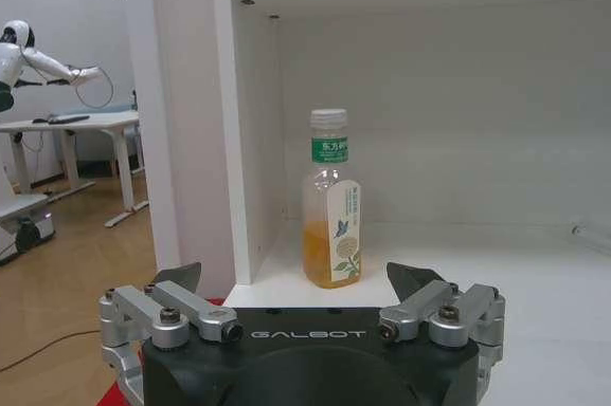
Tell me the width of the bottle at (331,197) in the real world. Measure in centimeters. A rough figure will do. 6 centimeters
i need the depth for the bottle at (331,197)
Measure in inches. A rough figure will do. 18 inches
